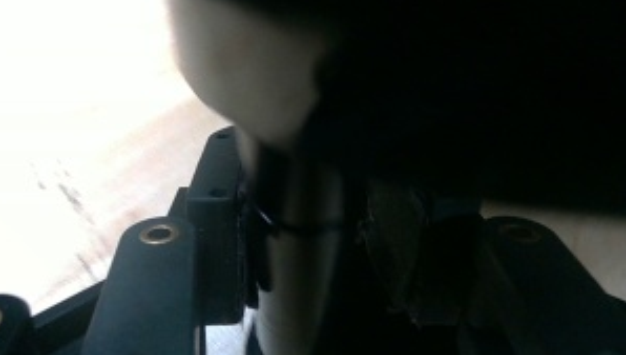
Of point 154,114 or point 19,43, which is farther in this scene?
point 19,43

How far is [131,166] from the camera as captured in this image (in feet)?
0.527

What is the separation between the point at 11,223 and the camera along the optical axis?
0.143 metres

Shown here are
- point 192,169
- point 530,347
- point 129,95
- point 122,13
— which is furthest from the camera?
point 122,13

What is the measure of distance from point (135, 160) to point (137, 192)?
0.050ft

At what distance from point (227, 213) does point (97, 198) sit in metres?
0.092

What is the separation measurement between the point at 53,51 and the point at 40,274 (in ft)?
0.388

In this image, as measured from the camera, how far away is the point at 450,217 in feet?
0.267

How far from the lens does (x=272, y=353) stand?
9.5 centimetres

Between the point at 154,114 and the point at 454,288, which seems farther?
the point at 154,114

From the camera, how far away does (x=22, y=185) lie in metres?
0.152

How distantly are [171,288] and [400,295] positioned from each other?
42mm

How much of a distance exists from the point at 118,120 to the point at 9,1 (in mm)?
121

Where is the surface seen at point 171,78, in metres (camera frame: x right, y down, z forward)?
(-0.062, -0.043, 0.193)

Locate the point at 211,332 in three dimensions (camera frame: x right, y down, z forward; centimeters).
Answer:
(-2.8, 4.3, 12.4)

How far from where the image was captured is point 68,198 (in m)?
0.150

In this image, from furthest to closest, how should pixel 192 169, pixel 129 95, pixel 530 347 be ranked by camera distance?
pixel 129 95
pixel 192 169
pixel 530 347

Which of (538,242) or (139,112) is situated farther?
(139,112)

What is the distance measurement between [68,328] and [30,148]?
130mm

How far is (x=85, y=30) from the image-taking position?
21.4 centimetres

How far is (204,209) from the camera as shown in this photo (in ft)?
0.262

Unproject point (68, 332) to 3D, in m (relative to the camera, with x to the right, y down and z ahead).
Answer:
(-0.034, 0.022, 0.061)

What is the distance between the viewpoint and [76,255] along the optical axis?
0.449ft
